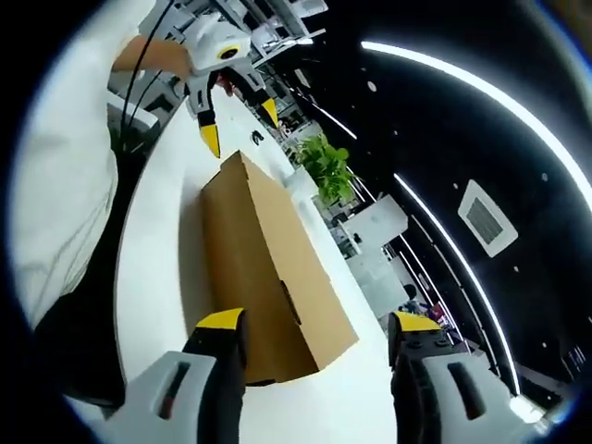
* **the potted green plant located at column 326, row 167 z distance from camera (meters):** 0.833
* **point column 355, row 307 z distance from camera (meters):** 0.745
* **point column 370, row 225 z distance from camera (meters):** 5.046
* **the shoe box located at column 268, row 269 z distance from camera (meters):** 0.167
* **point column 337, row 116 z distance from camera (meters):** 4.729
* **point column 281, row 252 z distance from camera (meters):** 0.196
